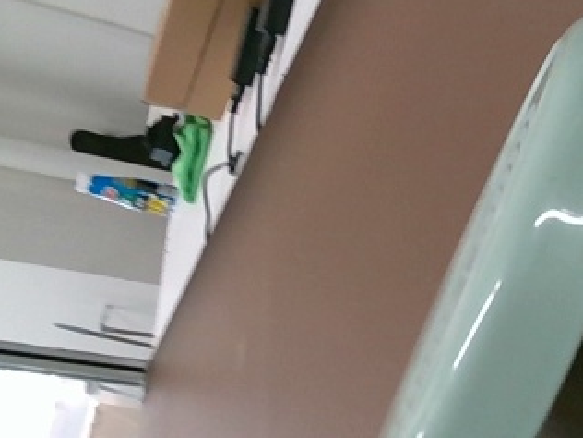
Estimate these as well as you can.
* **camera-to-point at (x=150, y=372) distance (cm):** 131.9
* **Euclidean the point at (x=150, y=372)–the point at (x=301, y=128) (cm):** 78.7
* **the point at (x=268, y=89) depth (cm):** 87.2
